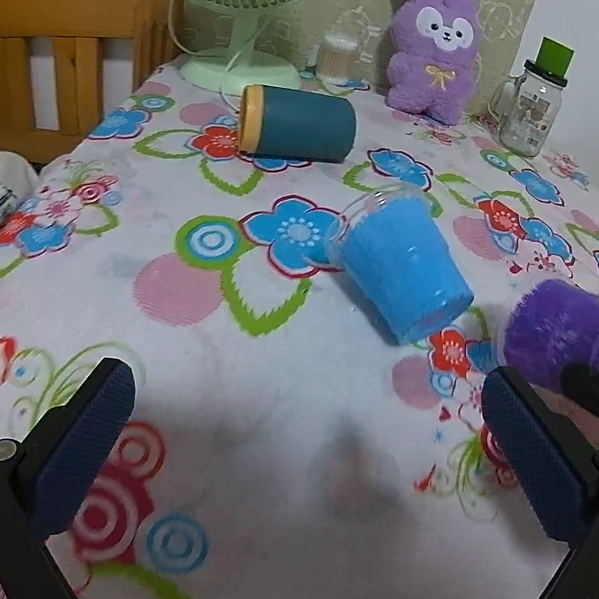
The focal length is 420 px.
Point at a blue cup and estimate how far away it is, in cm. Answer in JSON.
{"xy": [401, 268], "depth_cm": 23.2}
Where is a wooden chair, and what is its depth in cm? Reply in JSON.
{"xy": [29, 53], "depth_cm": 59.6}
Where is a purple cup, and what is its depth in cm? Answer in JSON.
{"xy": [574, 339], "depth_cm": 18.1}
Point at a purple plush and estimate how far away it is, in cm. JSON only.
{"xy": [431, 50], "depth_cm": 53.4}
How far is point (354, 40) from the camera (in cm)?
59.4
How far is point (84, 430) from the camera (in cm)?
7.9
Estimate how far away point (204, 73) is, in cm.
51.0
